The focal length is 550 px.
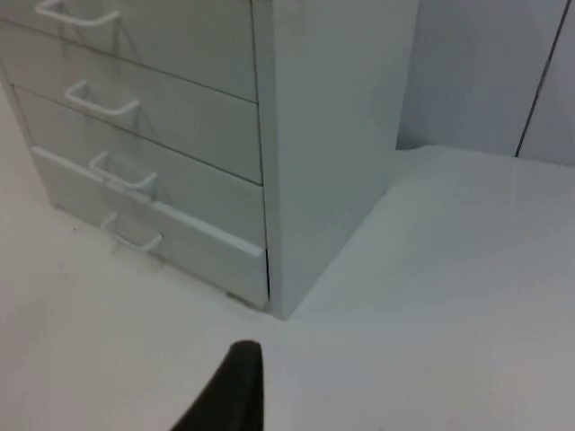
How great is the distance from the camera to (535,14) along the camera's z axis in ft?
2.041

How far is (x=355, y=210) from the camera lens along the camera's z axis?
2.013ft

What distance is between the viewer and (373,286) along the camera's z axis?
580mm

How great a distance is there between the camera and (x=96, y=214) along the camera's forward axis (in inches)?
24.66

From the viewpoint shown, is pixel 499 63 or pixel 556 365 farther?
pixel 499 63

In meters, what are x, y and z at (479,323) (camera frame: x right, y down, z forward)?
(0.189, 0.091, 0.542)

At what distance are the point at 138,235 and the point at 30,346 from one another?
15.1 centimetres

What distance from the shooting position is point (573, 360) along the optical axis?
1.668ft

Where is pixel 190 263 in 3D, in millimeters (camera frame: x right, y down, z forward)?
(-99, 34, 568)

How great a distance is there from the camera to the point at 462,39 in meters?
0.668

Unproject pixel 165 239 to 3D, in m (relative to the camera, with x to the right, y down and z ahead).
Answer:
(-0.125, 0.008, 0.567)

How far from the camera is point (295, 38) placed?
368 millimetres

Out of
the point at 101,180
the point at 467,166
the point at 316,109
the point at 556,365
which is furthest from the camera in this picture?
the point at 467,166

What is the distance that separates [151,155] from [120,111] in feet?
0.174

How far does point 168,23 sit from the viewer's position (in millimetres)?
386

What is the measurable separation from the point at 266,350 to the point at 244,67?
27.2cm

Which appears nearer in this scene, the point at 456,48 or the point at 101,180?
the point at 101,180

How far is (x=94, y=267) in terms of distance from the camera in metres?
0.611

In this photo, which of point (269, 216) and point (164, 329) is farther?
point (164, 329)

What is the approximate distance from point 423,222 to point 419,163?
12.0 cm

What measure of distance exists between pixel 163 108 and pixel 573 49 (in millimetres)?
477

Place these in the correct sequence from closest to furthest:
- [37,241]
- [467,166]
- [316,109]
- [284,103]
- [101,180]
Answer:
1. [284,103]
2. [316,109]
3. [101,180]
4. [37,241]
5. [467,166]

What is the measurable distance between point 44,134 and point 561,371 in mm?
565
